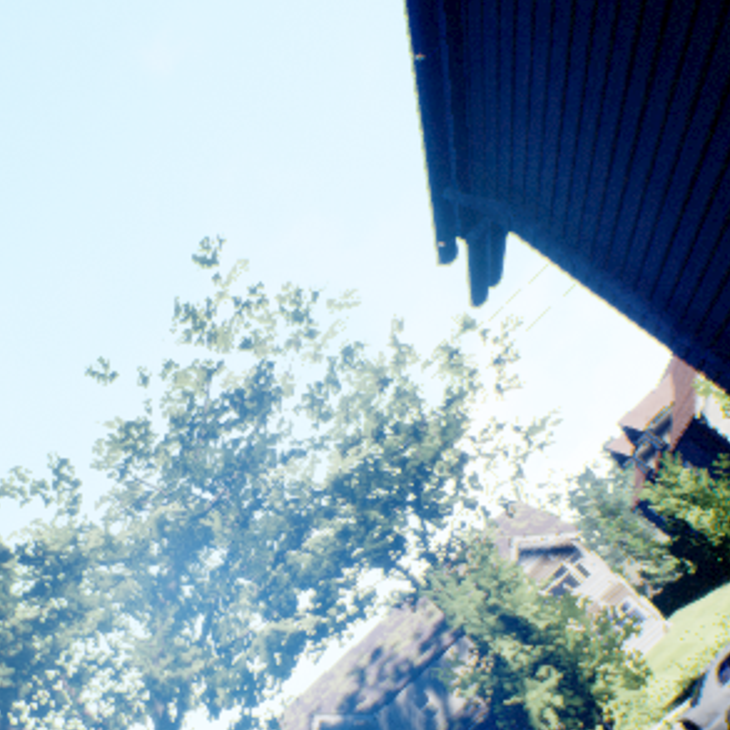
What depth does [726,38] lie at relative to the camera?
532 centimetres

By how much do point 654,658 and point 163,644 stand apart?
33.4 metres

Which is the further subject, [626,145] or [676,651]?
[676,651]

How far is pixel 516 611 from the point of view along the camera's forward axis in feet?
59.8

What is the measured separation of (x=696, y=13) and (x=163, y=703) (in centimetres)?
1098

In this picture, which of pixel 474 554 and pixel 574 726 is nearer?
pixel 574 726

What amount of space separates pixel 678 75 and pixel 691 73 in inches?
4.0

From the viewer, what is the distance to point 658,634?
142 feet

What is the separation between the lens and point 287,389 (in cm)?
1465

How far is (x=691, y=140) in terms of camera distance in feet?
20.0

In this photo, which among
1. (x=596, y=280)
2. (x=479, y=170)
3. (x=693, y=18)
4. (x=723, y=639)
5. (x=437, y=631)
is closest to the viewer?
(x=693, y=18)

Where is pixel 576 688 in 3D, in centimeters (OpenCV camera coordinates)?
(463, 726, 1779)

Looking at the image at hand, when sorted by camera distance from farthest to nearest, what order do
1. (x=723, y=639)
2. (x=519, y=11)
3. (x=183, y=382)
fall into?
(x=723, y=639), (x=183, y=382), (x=519, y=11)

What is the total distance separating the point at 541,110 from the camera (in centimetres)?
714

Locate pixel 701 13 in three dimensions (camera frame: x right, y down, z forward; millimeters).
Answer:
(1819, -1905, 5332)

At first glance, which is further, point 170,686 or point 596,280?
point 170,686

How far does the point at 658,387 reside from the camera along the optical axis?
54.0m

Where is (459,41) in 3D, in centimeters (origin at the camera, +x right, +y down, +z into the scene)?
(68, -254, 726)

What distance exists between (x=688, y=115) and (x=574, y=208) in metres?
1.87

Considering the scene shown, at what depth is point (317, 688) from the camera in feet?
162

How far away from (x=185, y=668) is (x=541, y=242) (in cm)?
704

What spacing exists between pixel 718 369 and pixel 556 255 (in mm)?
1933

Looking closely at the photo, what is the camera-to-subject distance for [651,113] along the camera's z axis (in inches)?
245
